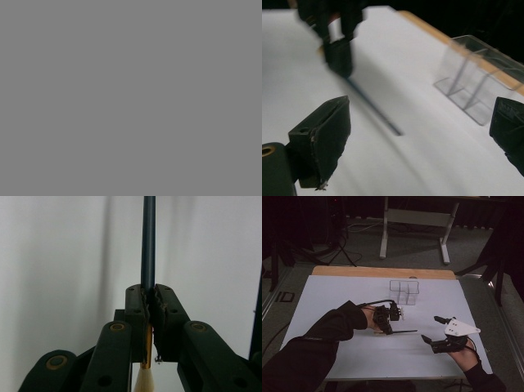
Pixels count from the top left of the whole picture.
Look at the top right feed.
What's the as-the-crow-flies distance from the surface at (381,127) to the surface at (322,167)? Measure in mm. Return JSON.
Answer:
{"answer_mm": 201}
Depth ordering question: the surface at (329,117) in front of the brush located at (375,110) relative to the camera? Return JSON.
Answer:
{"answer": true}
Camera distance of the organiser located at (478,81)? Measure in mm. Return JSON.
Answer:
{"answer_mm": 276}
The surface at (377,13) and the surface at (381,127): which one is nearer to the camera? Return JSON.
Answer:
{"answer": "surface at (381,127)"}
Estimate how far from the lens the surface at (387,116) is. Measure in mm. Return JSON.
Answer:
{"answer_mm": 286}
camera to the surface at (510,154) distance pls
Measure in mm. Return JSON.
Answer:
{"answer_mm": 76}
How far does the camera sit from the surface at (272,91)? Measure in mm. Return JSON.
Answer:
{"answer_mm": 287}
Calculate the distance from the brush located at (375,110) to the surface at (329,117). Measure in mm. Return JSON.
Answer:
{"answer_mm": 215}
